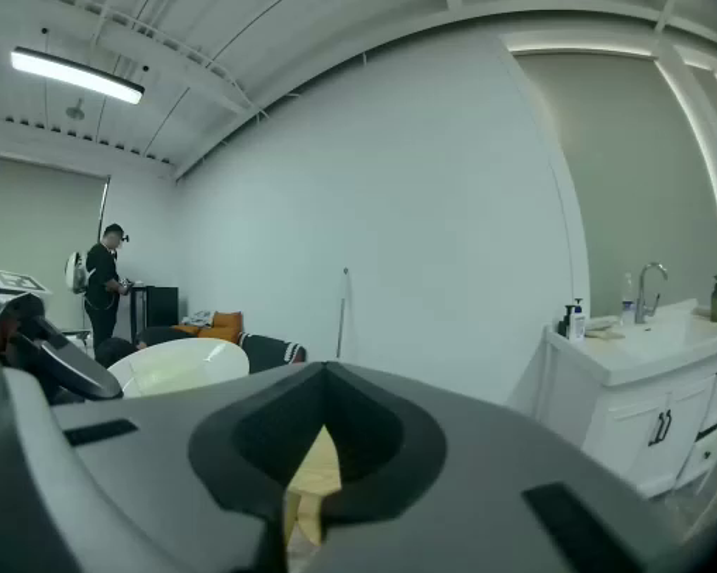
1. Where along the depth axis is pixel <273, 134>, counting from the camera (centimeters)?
It's about 140.4 centimeters away.
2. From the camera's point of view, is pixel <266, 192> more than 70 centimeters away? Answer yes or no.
Yes.
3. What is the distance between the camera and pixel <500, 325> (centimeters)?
About 88.4 centimeters from the camera.
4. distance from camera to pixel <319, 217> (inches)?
Approximately 49.2 inches.
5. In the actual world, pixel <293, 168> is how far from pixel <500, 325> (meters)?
Straight line: 1.554 meters.
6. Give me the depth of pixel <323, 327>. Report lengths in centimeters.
Maybe 127.3 centimeters.
